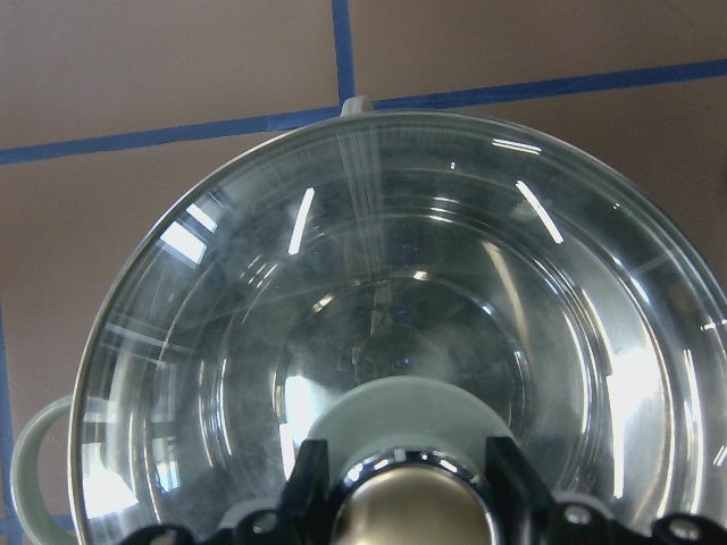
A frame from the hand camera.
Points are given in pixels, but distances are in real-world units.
> Tell me how far it is between the point at x=354, y=294 and the point at x=418, y=396.
Close to 14.1 cm.
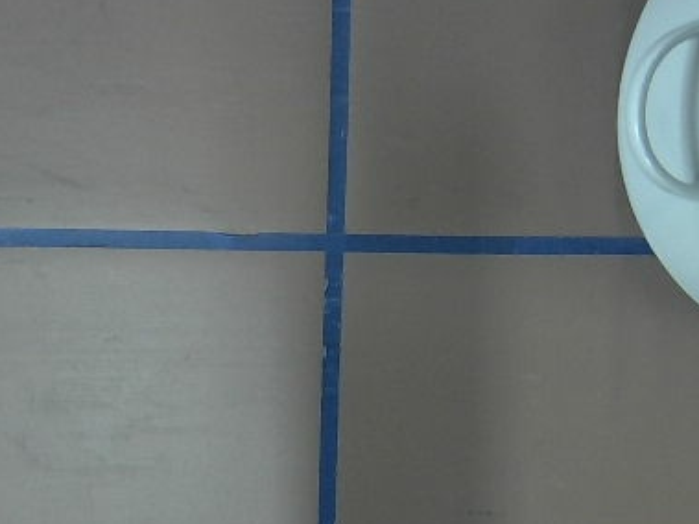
> Tell me how far it is between the point at x=229, y=482 and the point at x=117, y=144.
Close to 19.4 cm.
